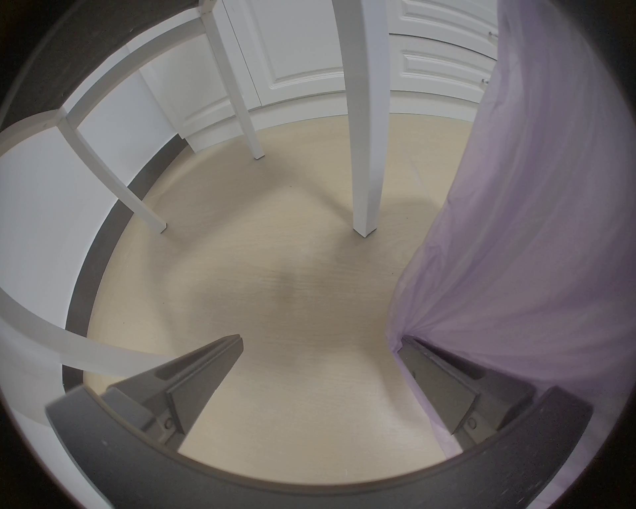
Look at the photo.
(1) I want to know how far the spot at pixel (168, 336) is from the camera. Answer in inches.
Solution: 8.4 in or so.
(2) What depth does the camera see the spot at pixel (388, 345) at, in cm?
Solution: 16.6 cm, roughly.
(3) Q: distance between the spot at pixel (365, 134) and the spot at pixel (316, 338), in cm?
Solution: That's roughly 20.6 cm.
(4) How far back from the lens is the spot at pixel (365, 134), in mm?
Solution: Around 116 mm.
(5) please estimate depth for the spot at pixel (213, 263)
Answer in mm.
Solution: The spot at pixel (213, 263) sits about 266 mm away.
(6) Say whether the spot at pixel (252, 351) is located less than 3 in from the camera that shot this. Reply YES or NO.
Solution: NO.
